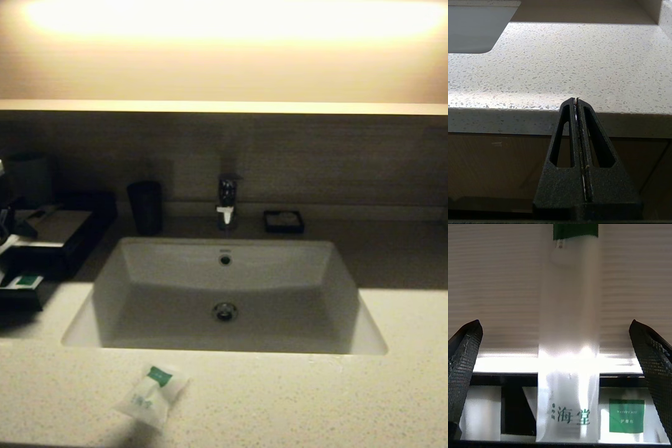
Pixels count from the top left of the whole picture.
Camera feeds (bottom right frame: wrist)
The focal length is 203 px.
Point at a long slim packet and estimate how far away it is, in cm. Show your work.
Location: (568, 348)
Edge pixels: (539, 337), (599, 338)
Size in pixels = sqrt((599 - 539)**2 + (338 - 337)**2) = 60 px
Actual size ~ 3.6 cm
Depth = focal length * actual size / size in pixels = 203 * 3.6 / 60 = 12.2 cm
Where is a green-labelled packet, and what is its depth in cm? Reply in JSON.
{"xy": [626, 415], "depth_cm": 16.9}
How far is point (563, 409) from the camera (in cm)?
11.6
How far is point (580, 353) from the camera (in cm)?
11.9
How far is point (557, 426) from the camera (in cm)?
11.7
